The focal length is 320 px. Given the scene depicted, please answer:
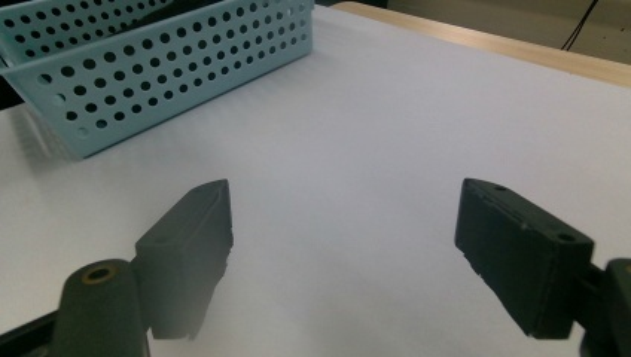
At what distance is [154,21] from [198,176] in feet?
0.904

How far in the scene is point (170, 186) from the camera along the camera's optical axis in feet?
0.795

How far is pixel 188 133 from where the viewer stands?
0.289m

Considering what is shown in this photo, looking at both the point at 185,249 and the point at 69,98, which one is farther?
the point at 69,98

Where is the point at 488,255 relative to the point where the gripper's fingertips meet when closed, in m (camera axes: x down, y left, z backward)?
(0.014, -0.037, 0.028)

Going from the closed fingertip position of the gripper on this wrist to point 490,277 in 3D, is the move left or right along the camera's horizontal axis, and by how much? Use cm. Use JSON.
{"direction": "right", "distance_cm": 3.7}

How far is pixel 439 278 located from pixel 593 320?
0.378 ft

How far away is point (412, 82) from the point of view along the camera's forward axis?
320mm

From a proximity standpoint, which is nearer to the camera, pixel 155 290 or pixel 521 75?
pixel 155 290

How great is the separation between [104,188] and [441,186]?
0.816ft

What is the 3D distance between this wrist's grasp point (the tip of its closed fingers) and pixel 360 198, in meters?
0.109

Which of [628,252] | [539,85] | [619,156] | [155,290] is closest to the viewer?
[155,290]

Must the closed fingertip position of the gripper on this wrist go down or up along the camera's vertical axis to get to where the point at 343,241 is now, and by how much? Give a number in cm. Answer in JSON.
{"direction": "down", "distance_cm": 3.2}

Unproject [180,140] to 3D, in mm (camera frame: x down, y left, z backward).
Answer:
(-33, 118, -283)

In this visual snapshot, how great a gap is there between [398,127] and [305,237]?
0.130m

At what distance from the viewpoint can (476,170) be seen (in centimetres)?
22.8

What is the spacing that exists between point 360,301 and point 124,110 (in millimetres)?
245

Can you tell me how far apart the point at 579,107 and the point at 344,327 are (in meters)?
0.270

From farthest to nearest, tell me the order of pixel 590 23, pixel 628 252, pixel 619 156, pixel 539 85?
pixel 590 23
pixel 539 85
pixel 619 156
pixel 628 252

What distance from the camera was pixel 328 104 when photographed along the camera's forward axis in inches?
11.94

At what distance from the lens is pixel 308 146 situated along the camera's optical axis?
26.2 centimetres

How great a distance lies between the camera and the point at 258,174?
243 mm

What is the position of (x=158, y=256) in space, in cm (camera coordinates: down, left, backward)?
(1.6, 3.1, -6.4)

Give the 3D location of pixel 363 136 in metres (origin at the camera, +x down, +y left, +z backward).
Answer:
(-0.034, -0.040, -0.266)

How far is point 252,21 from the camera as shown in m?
0.309

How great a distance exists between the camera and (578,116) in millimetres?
262

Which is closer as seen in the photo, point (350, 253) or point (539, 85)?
point (350, 253)
